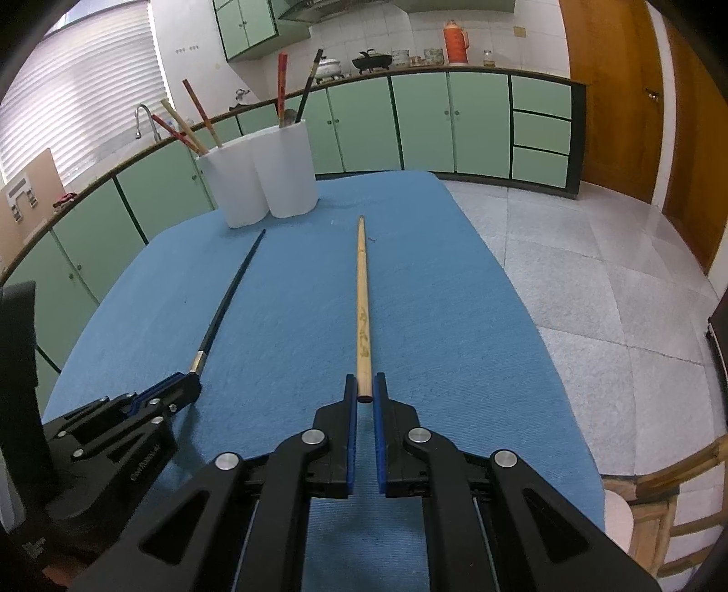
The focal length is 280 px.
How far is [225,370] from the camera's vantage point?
18.1 cm

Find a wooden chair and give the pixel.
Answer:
(669, 501)

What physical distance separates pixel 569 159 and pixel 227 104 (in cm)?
262.1

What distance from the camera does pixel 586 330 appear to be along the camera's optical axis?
68.9cm

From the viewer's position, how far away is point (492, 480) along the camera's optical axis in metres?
0.057

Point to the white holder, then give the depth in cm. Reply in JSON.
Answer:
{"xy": [264, 176], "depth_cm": 30.7}

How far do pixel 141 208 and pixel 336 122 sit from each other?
1387mm

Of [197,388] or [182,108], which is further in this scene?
[182,108]

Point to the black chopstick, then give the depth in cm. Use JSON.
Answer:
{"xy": [227, 300], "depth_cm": 23.6}

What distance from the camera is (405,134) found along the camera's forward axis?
1.534 metres

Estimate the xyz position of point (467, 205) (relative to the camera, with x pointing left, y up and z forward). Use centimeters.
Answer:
(-55.0, 55.8, 135.3)

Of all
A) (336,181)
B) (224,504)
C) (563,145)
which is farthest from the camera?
(563,145)

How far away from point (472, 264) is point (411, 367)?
0.111 meters

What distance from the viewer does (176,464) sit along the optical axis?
0.425 feet

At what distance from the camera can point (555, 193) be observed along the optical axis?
134.1 centimetres

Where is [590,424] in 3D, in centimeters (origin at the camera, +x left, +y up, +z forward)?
(-57.9, -29.3, 49.3)

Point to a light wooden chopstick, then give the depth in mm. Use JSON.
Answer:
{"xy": [362, 310], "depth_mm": 171}

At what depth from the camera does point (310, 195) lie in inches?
13.46

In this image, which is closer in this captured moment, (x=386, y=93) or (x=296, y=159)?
(x=296, y=159)

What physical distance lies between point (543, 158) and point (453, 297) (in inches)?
66.95

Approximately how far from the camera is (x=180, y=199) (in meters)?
1.261
